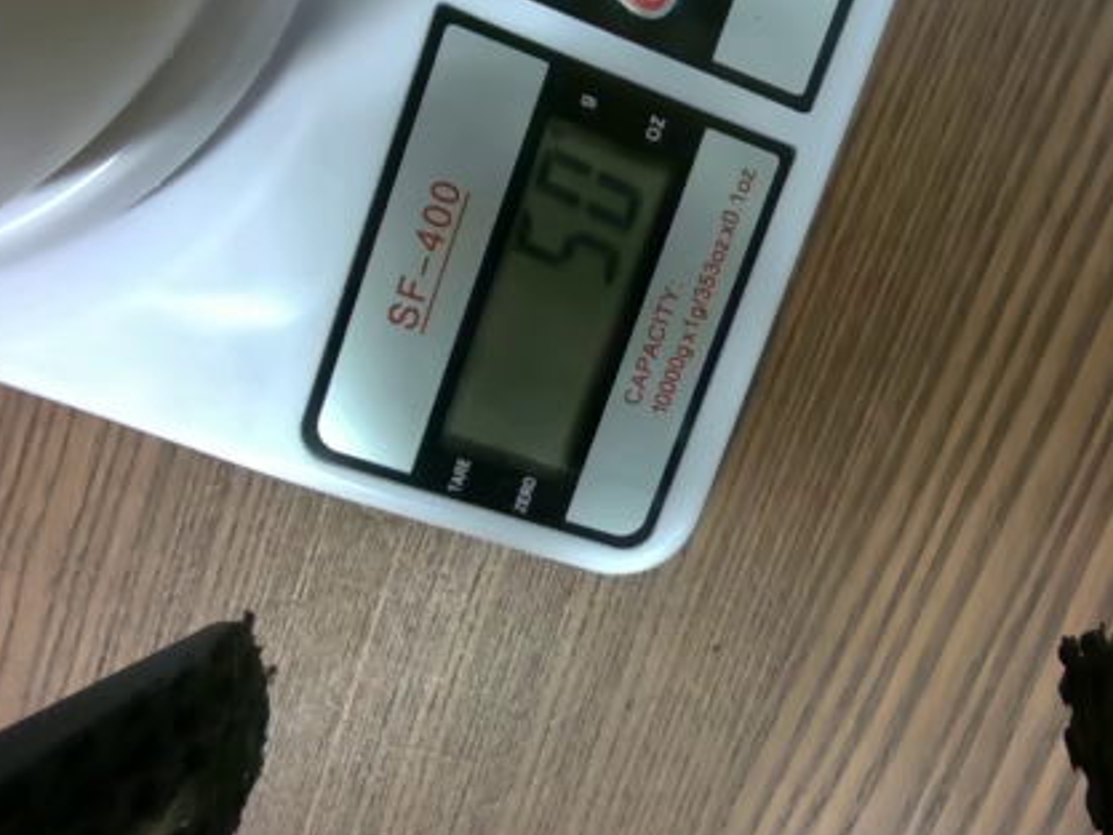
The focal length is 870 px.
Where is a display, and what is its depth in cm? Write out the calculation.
Position in the image: (559, 302)
Opposite edges: (508, 458), (612, 141)
Size in pixels = sqrt((612 - 508)**2 + (458 - 141)**2) = 334 px
Physical size ~ 5.0 cm
Depth = focal length * physical size / size in pixels = 870 * 5.0 / 334 = 13.0 cm
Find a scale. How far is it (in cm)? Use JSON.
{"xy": [428, 302], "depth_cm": 12.7}
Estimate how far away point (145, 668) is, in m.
0.079
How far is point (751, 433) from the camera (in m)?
0.154
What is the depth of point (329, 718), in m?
0.157
